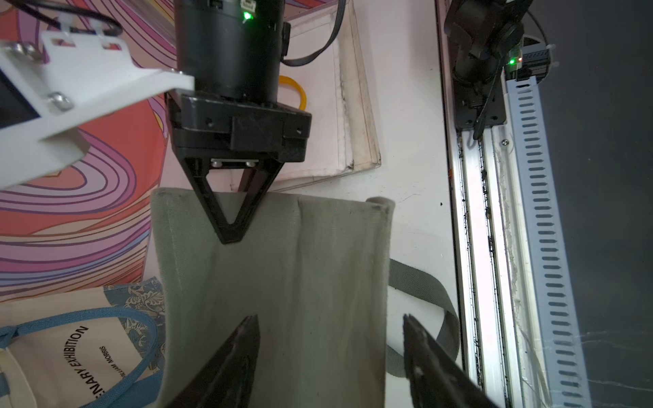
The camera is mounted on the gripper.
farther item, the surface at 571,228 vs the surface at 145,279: The surface at 145,279
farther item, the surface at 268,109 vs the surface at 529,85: The surface at 529,85
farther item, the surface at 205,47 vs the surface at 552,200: The surface at 552,200
